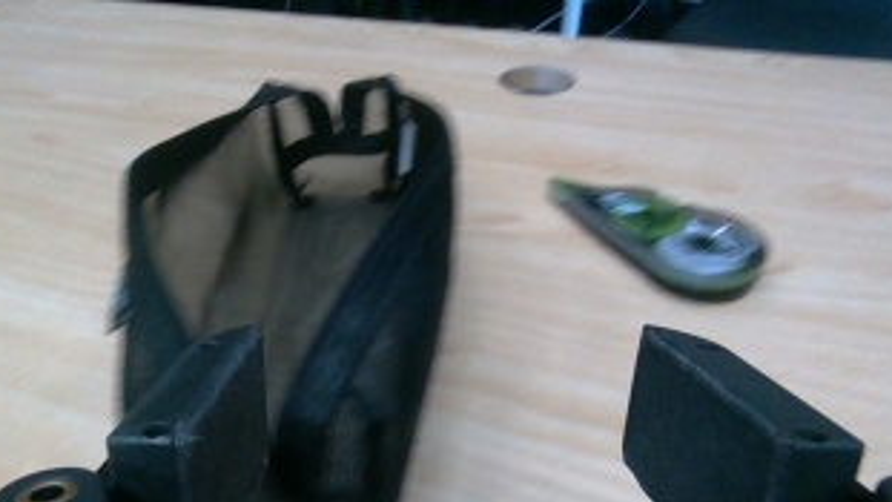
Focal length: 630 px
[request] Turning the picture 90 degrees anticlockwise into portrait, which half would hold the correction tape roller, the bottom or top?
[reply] top
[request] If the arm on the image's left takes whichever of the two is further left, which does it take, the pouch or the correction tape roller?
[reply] the pouch
